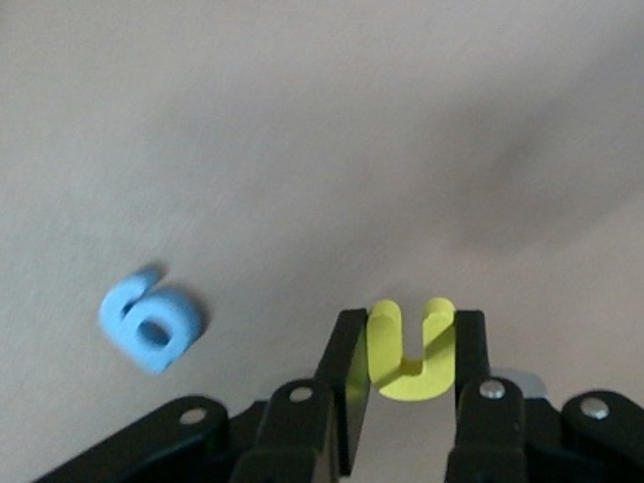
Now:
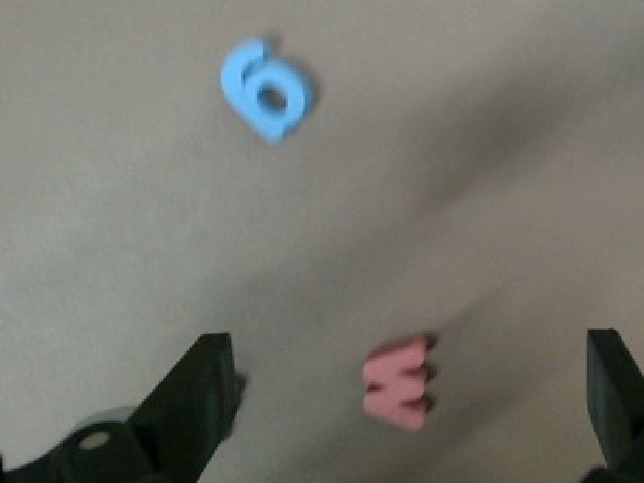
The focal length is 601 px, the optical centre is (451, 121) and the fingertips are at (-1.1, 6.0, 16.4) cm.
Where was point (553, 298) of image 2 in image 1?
out of view
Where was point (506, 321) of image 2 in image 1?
out of view
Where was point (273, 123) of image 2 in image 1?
[155, 354]
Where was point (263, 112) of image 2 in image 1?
[145, 345]
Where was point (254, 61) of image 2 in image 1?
[134, 297]
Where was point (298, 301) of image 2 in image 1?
out of view
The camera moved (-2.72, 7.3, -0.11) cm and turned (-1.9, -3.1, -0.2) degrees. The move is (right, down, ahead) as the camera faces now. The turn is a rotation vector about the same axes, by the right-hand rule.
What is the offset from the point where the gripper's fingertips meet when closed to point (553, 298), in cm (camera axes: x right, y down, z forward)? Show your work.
Same point in image 1: out of view, so can't triangulate
Depth by eye ≈ 22.8 cm
Right of the camera = (x - centre x) × depth / focal length = (553 - 451) × 22.8 / 601 = 3.9 cm
Down from the camera = (y - centre y) × depth / focal length = (298 - 121) × 22.8 / 601 = 6.7 cm
From the fingertips = (right, down, depth) - fingertips = (3.9, 6.7, 22.8) - (-1.1, 6.0, 16.4) = (5.0, 0.7, 6.4) cm
Between the fingers? no
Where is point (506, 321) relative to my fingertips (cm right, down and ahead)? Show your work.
Same point in image 1: out of view, so can't triangulate
Depth by eye ≈ 23.0 cm
Right of the camera = (x - centre x) × depth / focal length = (506 - 451) × 23.0 / 601 = 2.1 cm
Down from the camera = (y - centre y) × depth / focal length = (321 - 121) × 23.0 / 601 = 7.7 cm
From the fingertips = (right, down, depth) - fingertips = (2.1, 7.7, 23.0) - (-1.1, 6.0, 16.4) = (3.2, 1.7, 6.6) cm
Between the fingers? no
